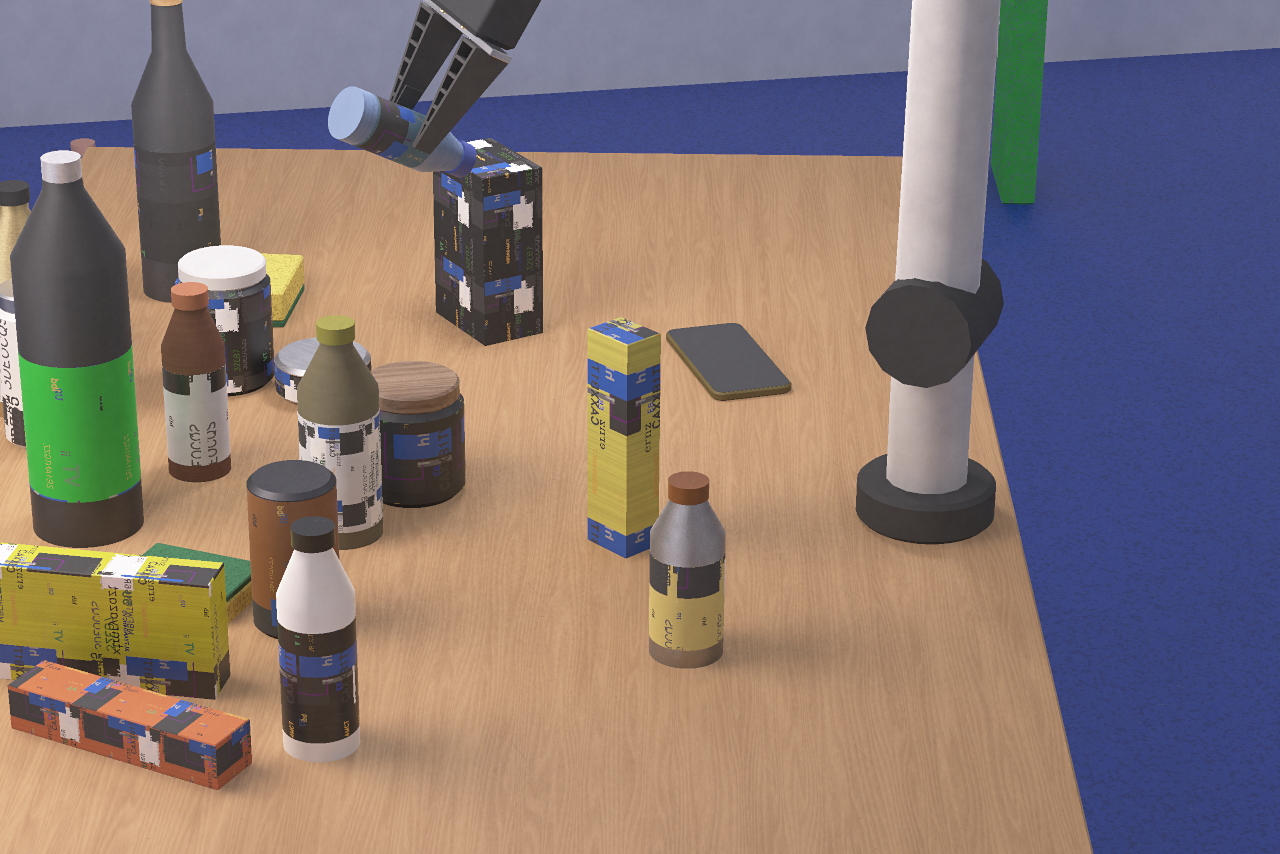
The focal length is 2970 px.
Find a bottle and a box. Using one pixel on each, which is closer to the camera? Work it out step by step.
Bottle: pixel (344, 429), depth ≈ 230.6 cm
Box: pixel (131, 724), depth ≈ 203.4 cm
Depths: 203.4 < 230.6
Closer to the camera: box
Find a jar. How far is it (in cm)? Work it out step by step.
Position in the image: (237, 310)
Opposite edges: (209, 247), (270, 378)
Apparent size = √((270 - 209)² + (378 - 247)²) = 145 px
Physical size ≈ 12.8 cm
Distance from the camera = focal length · physical size / apparent size = 2970 · 12.8 / 145 = 262.2 cm
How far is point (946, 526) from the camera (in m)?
2.357
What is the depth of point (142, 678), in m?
2.134
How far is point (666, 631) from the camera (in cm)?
217.1
